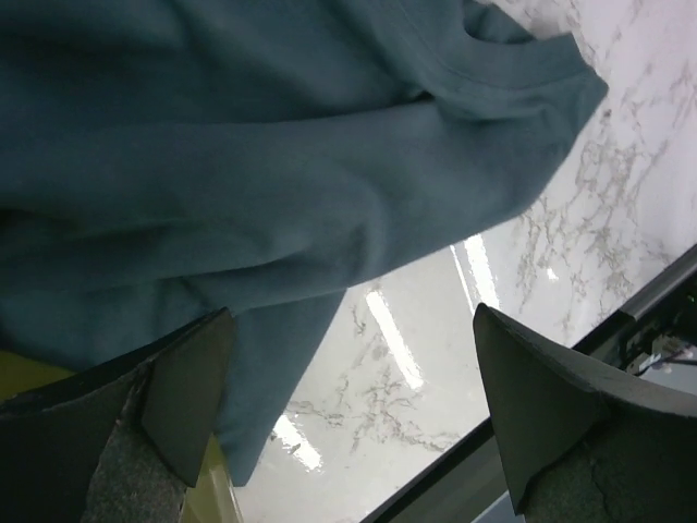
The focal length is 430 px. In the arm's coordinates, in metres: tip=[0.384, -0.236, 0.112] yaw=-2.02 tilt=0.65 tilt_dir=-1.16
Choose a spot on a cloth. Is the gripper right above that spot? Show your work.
Cloth: at (247, 157)
Spot straight below the gripper: (294, 258)
Offset right in the picture ≈ -0.018 m
Offset up in the picture ≈ 0.048 m
Picture right, in the arm's axes = (cos(yaw), sin(yaw)) = (cos(-2.02), sin(-2.02)) = (-0.434, -0.901)
Picture up, in the arm's axes = (-sin(yaw), cos(yaw)) = (0.901, -0.434)
Move = offset right × picture right + offset up × picture up = -0.018 × (-0.434, -0.901) + 0.048 × (0.901, -0.434) = (0.051, -0.005) m
Target = tip + move = (0.384, -0.236) + (0.051, -0.005) = (0.435, -0.241) m
Length of the move = √(0.051² + (-0.005)²) = 0.051 m
Lined up (within 0.02 m)? 0.051 ≥ 0.02, so no
